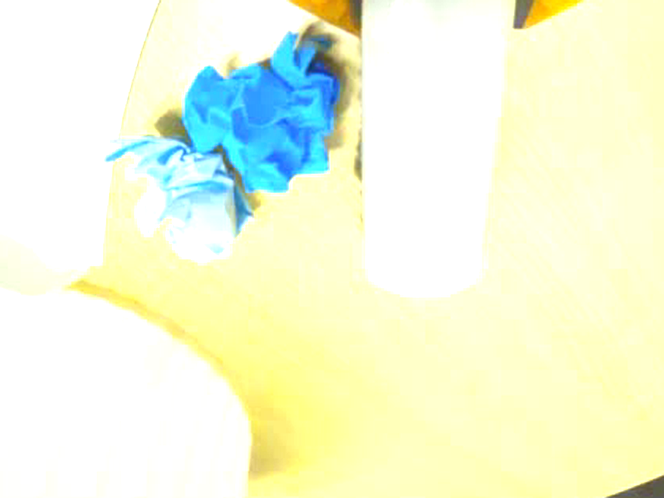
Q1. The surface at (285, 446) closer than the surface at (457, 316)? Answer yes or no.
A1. no

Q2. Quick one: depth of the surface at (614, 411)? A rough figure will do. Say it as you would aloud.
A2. twenty-six centimetres

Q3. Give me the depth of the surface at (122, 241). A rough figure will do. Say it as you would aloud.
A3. twenty-three centimetres

